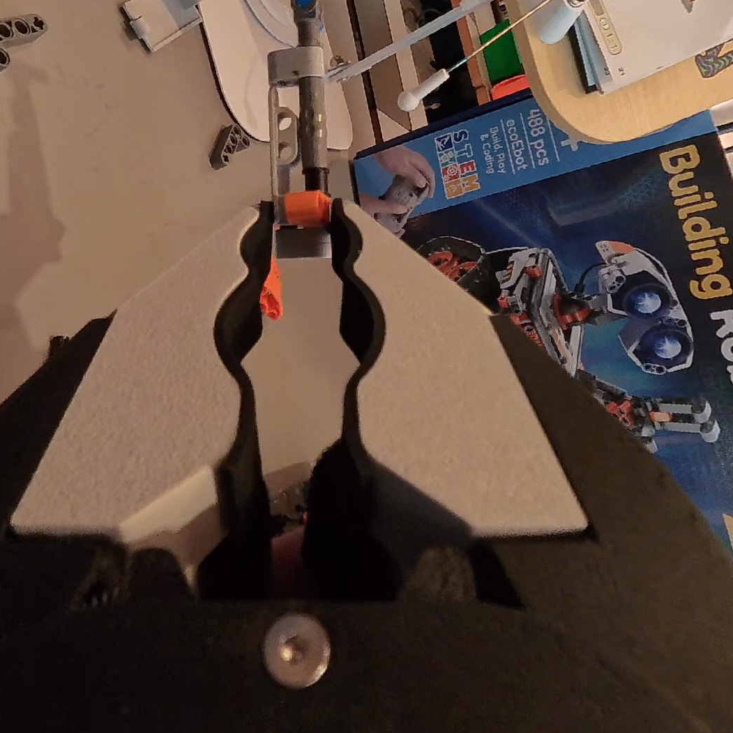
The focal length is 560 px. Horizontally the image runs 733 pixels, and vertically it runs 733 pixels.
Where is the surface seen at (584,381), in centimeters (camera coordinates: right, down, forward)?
(12.4, 0.1, 35.5)

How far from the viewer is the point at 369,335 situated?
0.321 feet

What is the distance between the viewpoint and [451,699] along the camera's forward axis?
0.177 ft

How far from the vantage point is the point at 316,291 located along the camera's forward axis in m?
0.34

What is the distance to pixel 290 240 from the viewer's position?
139 millimetres

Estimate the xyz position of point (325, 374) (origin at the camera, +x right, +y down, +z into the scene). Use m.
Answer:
(-0.028, -0.001, 0.340)

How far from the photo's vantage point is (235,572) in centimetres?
23.4

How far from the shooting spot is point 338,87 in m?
0.41

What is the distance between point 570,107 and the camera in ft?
0.92

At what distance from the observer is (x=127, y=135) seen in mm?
218

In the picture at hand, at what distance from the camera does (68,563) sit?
6.1 cm

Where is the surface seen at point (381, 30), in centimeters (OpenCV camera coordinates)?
(1.4, -36.1, 54.3)
